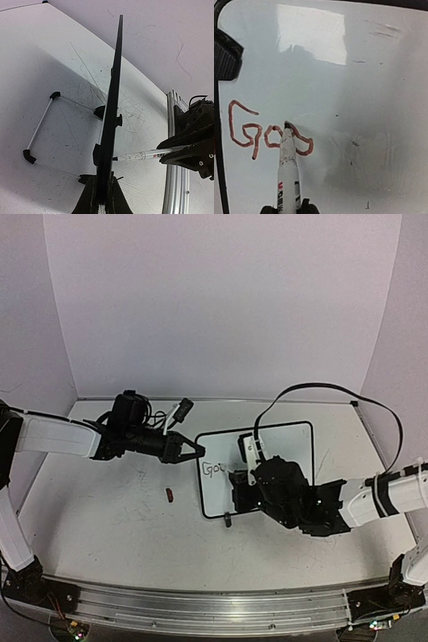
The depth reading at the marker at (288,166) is 115 mm.
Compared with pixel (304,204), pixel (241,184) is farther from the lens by 76 mm.
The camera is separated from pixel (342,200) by 158 mm.
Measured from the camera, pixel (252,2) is 121 mm away.
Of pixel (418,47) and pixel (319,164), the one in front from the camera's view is pixel (418,47).
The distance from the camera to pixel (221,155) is 161 mm.
